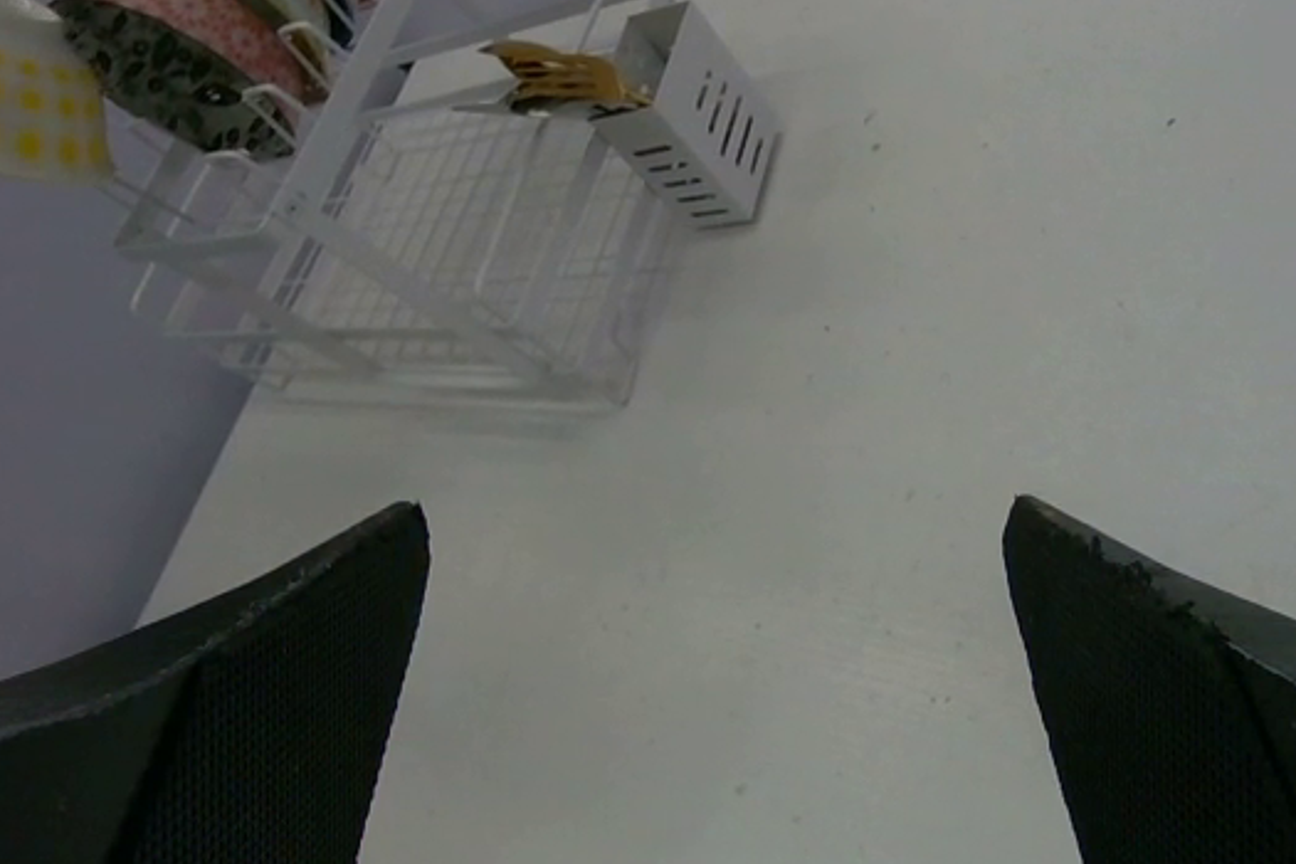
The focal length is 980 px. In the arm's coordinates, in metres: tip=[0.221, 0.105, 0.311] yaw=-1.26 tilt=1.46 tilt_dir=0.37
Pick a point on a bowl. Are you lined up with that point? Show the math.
Bowl: pixel (6, 95)
Where the gripper would land, going straight down: (1135, 795)
Error right in the image ≈ -0.325 m
Error up in the image ≈ 0.251 m
Image right, in the arm's axes = (cos(yaw), sin(yaw)) = (cos(-1.26), sin(-1.26)) = (0.306, -0.952)
Image up, in the arm's axes = (-sin(yaw), cos(yaw)) = (0.952, 0.306)
Move = error right × image right + error up × image up = -0.325 × (0.306, -0.952) + 0.251 × (0.952, 0.306) = (0.140, 0.386) m
New position = tip + move = (0.221, 0.105) + (0.140, 0.386) = (0.361, 0.491) m
Length of the move = √(0.140² + 0.386²) = 0.411 m
Lined up (within 0.02 m)? 0.411 ≥ 0.02, so no
